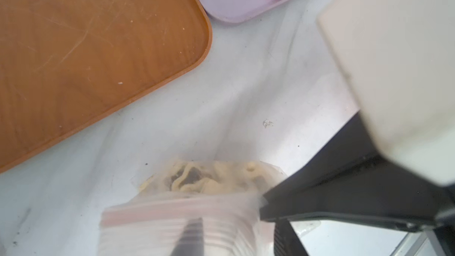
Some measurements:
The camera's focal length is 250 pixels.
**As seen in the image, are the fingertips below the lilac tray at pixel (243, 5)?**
yes

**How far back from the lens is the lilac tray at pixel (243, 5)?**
0.261 metres

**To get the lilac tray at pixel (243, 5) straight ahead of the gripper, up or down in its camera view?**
up

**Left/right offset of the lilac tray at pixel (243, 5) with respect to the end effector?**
right 0.002 metres

